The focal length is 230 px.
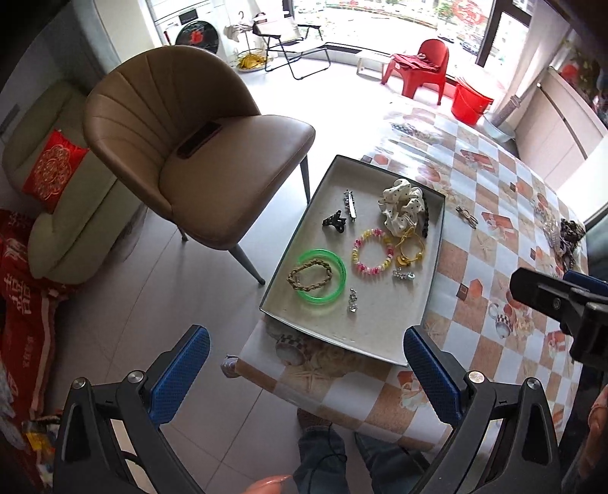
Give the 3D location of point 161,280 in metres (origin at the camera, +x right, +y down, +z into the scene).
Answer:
(-0.683, 0.096, 0.949)

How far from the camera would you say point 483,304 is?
1.013 feet

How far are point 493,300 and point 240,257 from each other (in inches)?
25.37

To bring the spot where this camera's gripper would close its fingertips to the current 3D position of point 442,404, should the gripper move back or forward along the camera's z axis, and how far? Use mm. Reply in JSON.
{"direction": "back", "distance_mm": 66}

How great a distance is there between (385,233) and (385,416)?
0.893 feet

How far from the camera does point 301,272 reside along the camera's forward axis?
0.339 metres

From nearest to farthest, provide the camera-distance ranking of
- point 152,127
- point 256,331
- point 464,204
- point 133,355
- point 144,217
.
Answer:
point 256,331 < point 464,204 < point 152,127 < point 133,355 < point 144,217

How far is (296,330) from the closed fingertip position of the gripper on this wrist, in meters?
0.192

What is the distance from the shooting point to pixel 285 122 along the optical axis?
2.124 feet

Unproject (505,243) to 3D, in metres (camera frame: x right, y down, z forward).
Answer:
(0.401, -0.034, 0.345)

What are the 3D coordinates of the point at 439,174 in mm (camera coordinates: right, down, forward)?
(274, -176, 405)

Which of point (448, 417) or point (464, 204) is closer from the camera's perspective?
point (448, 417)

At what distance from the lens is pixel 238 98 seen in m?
0.620

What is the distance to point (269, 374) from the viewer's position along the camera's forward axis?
11.38 inches

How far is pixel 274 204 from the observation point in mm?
1056

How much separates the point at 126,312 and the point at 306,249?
1.086 meters

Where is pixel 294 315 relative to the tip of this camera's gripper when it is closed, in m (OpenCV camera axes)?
(-0.017, 0.043, 0.189)

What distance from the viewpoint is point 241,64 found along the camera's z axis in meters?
1.676

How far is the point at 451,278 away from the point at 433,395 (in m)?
0.316

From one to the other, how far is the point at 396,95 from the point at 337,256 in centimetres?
54.0

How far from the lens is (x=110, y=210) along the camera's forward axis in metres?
0.817

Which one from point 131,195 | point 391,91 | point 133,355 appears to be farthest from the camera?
point 391,91

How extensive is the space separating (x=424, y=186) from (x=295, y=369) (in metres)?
0.356

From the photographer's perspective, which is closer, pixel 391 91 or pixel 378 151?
pixel 378 151

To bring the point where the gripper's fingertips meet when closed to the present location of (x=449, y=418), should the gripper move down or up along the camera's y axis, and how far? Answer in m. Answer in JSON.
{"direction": "down", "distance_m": 0.022}

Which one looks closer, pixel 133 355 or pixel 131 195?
pixel 133 355

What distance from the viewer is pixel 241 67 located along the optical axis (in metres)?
1.670
